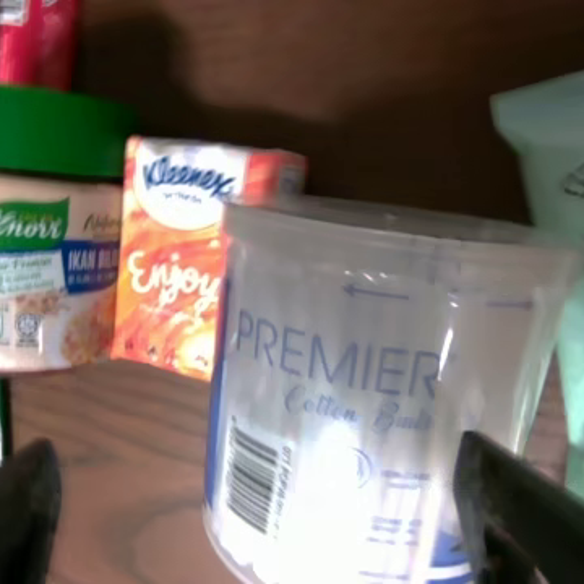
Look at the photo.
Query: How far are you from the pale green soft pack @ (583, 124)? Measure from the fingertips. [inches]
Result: 4.3 inches
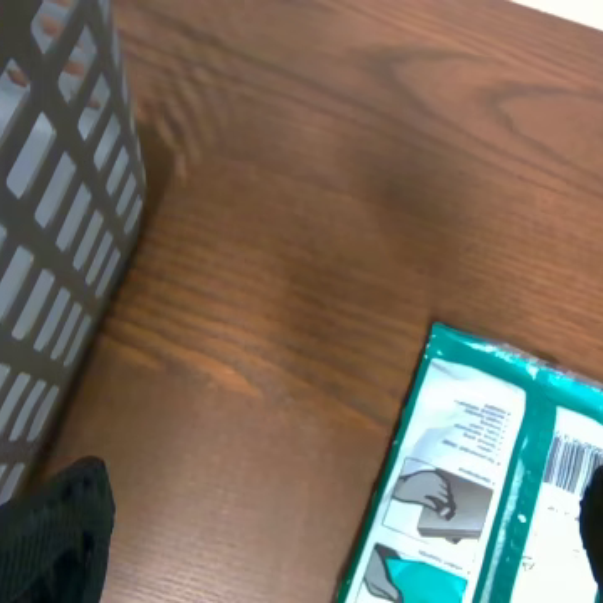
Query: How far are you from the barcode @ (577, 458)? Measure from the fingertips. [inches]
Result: 10.0 inches
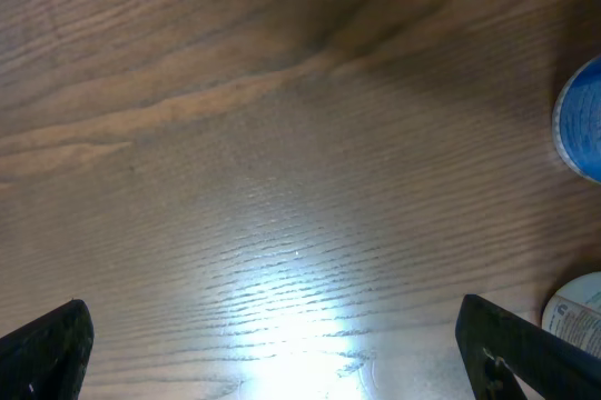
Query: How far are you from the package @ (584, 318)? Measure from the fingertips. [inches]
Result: 6.9 inches
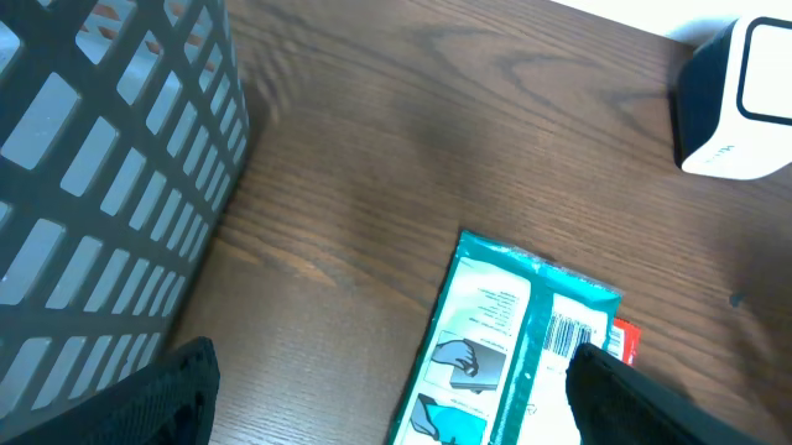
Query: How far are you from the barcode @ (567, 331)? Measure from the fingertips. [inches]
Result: 10.0 inches
